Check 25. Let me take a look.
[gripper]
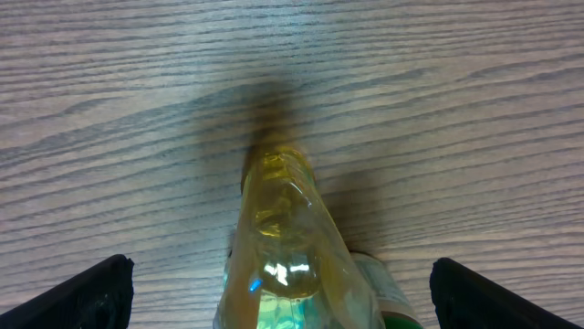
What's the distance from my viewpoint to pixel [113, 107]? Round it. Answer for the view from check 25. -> Its depth is about 0.17 m.
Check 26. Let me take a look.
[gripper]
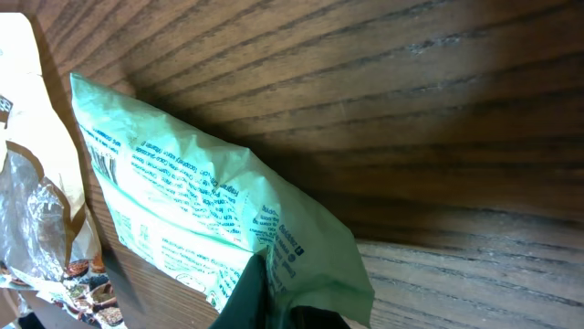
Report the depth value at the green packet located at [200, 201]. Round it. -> Maybe 0.09 m.
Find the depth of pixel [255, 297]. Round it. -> Depth: 0.06 m.
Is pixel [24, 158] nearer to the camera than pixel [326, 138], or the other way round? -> Pixel [326, 138] is closest.
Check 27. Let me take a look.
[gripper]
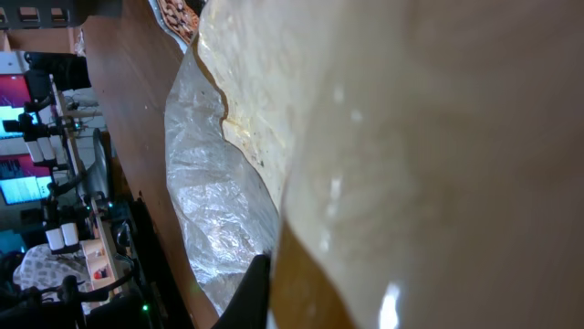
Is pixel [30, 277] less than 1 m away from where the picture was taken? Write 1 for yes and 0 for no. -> 0
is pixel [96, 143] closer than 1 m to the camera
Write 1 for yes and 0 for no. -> 0
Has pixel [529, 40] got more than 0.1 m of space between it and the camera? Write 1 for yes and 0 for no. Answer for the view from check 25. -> 1
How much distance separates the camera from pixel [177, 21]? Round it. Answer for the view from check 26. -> I'd say 0.10 m.
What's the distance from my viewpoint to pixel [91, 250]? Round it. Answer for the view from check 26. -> 0.21 m.
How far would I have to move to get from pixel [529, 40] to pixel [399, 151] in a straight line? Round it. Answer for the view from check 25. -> It comes to 0.10 m.
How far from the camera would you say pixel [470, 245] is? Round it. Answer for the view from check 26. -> About 0.08 m from the camera.
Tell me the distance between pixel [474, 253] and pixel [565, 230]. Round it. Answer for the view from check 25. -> Around 0.07 m.
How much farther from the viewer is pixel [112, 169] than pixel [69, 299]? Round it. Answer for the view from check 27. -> Depth difference is 1.53 m.
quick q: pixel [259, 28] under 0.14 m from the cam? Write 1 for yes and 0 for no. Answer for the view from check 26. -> 1
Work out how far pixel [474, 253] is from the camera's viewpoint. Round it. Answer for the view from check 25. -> About 0.22 m.
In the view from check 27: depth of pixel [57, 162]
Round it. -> Depth: 2.34 m.
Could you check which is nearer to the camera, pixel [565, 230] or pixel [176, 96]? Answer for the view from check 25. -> The closer one is pixel [176, 96].
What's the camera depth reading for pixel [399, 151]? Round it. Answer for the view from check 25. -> Somewhere near 0.19 m.
